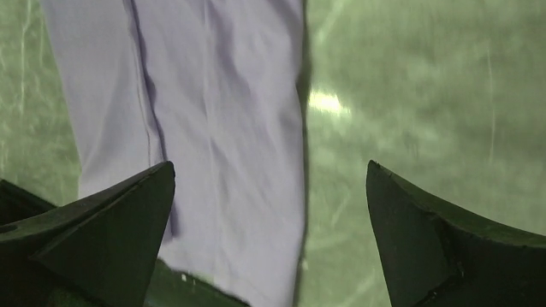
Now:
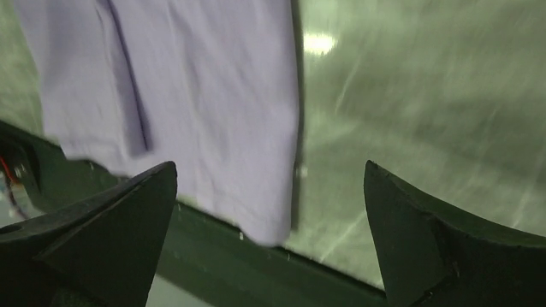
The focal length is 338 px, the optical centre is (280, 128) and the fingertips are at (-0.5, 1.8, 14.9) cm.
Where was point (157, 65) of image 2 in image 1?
[193, 177]
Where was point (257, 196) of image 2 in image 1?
[267, 282]
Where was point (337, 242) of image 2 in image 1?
out of view
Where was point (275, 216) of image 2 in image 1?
[281, 300]
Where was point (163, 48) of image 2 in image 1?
[200, 167]
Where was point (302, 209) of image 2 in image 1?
[302, 292]
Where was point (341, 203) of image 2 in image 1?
[333, 290]
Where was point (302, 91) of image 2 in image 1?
[308, 207]
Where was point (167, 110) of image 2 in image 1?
[196, 208]
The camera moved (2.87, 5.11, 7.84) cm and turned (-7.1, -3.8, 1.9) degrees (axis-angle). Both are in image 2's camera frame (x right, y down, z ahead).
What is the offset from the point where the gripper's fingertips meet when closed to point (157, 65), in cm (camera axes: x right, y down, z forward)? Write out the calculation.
In image 1: (193, 177)
Lens distortion: small
Without the rotation = (193, 177) rotated by (7.1, 3.8, -1.9) degrees = (218, 137)
Shift in y = 137 - 65 = 72 px
Pixels from centre = 137 - 128 = 9 px
Depth = (focal length * move down - pixels from centre * move ahead) / shift = (338 * 5.11 - 9 * 7.84) / 72 = (1727.18 - 70.56) / 72 = 1656.62 / 72 = 23.0 cm
Right of the camera = (x - centre x) * depth / focal length = (157 - 280) * 23.0 / 338 = -8.4 cm
Down from the camera = (y - centre y) * depth / focal length = (65 - 128) * 23.0 / 338 = -4.3 cm
From the fingertips = (right, down, depth) - fingertips = (-8.4, -4.3, 23.0) - (-0.5, 1.8, 14.9) = (-7.9, -6.1, 8.1) cm
Between the fingers? no
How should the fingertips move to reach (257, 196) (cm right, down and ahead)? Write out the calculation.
In image 1: (267, 282)
Lens distortion: small
Without the rotation = (267, 282) rotated by (7.1, 3.8, -1.9) degrees = (294, 234)
Shift in y = 234 - 196 = 38 px
Pixels from centre = 234 - 128 = 106 px
Depth = (focal length * move down - pixels from centre * move ahead) / shift = (338 * 5.11 - 106 * 7.84) / 38 = (1727.18 - 831.04) / 38 = 896.14 / 38 = 23.6 cm
Right of the camera = (x - centre x) * depth / focal length = (257 - 280) * 23.6 / 338 = -1.6 cm
Down from the camera = (y - centre y) * depth / focal length = (196 - 128) * 23.6 / 338 = 4.7 cm
From the fingertips = (right, down, depth) - fingertips = (-1.6, 4.7, 23.6) - (-0.5, 1.8, 14.9) = (-1.1, 2.9, 8.7) cm
Between the fingers? no
